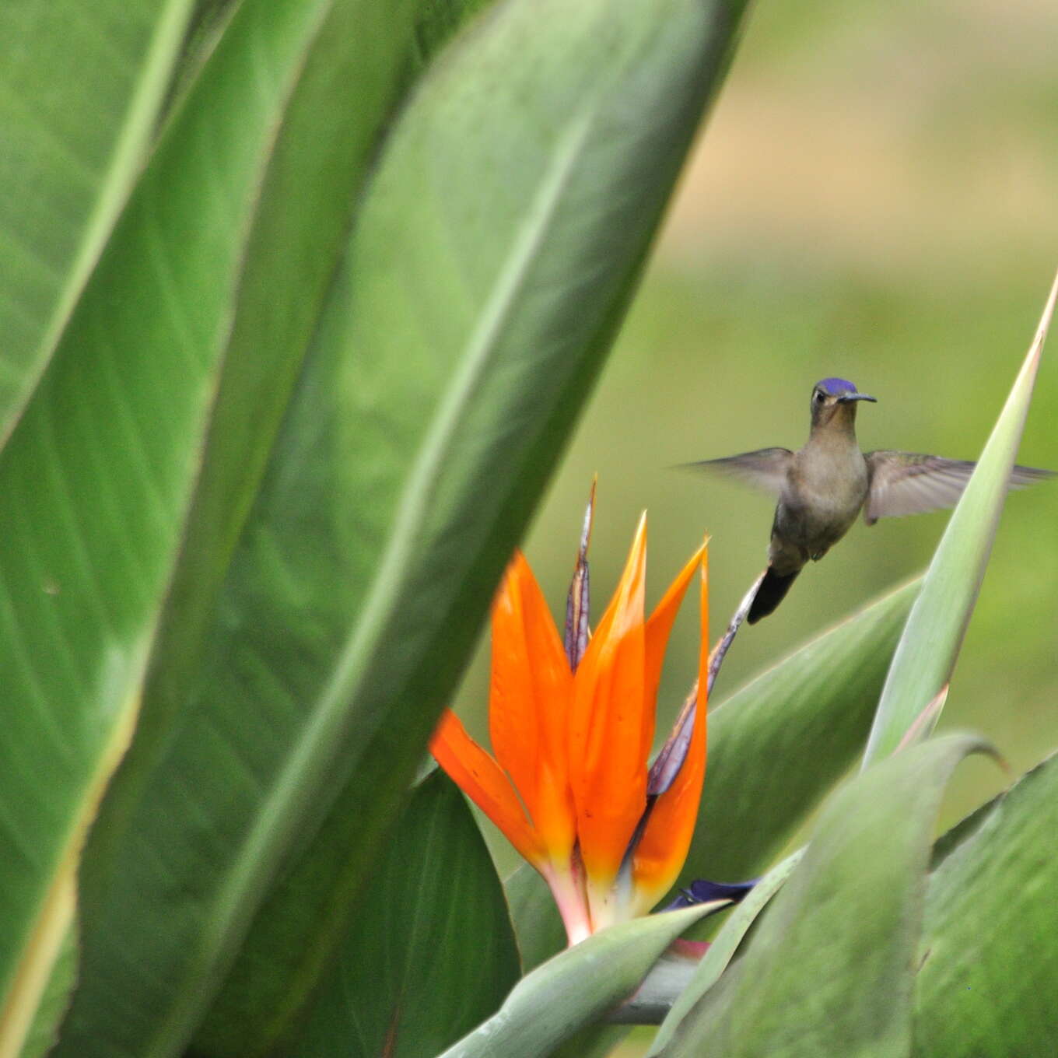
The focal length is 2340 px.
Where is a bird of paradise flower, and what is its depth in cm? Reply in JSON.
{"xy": [588, 738], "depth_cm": 66.0}
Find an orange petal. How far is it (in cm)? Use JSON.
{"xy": [614, 729], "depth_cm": 65.6}
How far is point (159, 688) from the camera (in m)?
0.558
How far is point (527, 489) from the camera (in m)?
0.584
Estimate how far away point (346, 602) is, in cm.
58.1
